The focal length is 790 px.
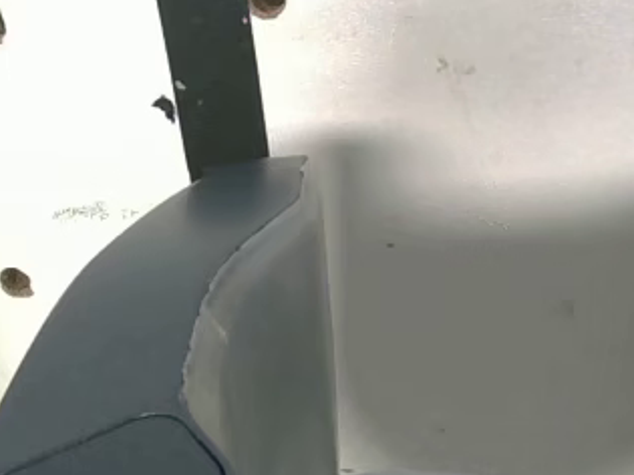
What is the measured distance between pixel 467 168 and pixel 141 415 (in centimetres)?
11.8

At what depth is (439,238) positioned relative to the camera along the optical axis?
0.607 feet

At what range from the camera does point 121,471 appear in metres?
0.070

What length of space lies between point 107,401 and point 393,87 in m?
0.112

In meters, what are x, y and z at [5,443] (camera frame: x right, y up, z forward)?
(-0.030, -0.020, 0.075)

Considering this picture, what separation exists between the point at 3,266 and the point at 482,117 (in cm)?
12.6

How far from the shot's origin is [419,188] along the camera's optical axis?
0.180 meters

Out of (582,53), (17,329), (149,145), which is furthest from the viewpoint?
(17,329)

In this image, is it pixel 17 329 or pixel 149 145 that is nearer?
pixel 149 145

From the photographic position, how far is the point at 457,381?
201 mm

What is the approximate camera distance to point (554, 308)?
0.189 metres

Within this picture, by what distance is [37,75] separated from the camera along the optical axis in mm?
179

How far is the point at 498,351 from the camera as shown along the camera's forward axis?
19.6 cm

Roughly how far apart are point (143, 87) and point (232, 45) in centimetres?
2.3

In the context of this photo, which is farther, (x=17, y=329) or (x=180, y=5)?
(x=17, y=329)

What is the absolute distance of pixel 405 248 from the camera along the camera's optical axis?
0.187 m

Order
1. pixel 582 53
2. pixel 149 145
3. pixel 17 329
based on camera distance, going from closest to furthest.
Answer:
pixel 582 53 < pixel 149 145 < pixel 17 329

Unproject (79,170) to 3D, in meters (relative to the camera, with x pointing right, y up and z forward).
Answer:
(-0.057, 0.016, 0.188)

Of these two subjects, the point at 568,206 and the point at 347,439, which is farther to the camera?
the point at 347,439

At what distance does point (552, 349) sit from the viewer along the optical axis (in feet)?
0.638

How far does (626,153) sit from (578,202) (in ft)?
0.048

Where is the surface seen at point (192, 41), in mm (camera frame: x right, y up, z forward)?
(-27, 43, 172)

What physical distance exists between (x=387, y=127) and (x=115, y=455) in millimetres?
117
